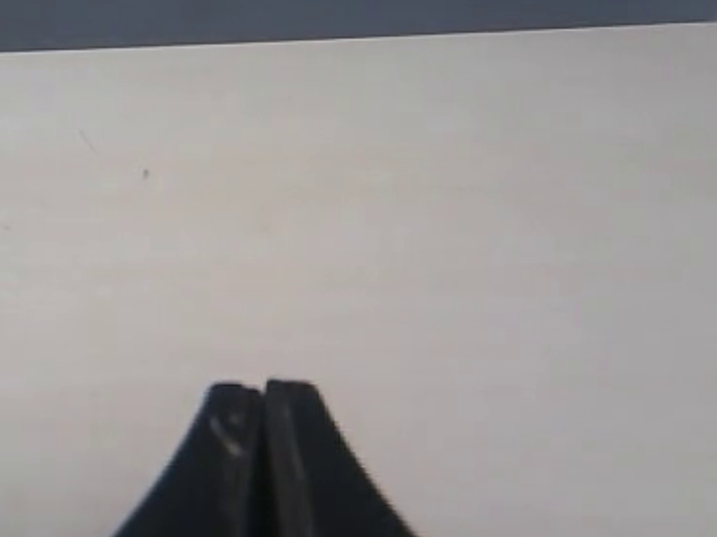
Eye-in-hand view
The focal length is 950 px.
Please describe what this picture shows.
A mostly bare, pale surface with a few small marks, a dark band along the top, and two dark gripper fingers at the bottom.

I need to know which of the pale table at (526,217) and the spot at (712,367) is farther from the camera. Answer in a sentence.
Seen from the camera, of the pale table at (526,217) and the spot at (712,367) the further one is the pale table at (526,217).

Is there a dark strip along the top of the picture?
Yes, there is.

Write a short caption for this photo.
Dark gripper over a bare pale surface

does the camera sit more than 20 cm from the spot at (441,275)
Yes

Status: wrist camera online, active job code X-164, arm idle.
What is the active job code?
The active job code is X-164.

